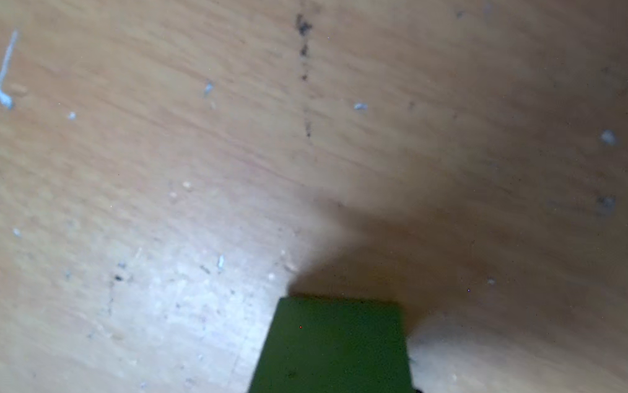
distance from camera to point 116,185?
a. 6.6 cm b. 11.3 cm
b.

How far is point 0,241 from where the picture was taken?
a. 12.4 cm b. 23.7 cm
a.

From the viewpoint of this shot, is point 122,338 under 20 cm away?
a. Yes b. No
a.

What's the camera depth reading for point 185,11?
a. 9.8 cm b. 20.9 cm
a.

